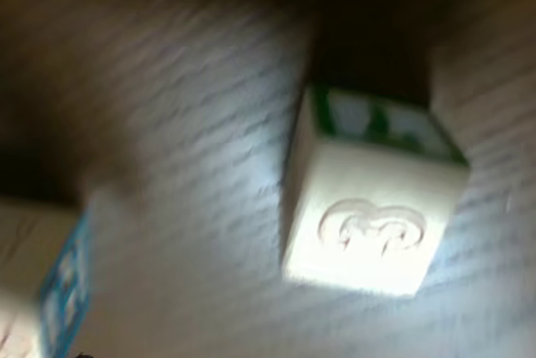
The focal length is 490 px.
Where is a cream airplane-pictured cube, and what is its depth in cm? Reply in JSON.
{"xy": [377, 178], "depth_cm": 8.7}
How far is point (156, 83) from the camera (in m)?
0.103
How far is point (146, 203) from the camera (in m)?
0.119
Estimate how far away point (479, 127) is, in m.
0.114
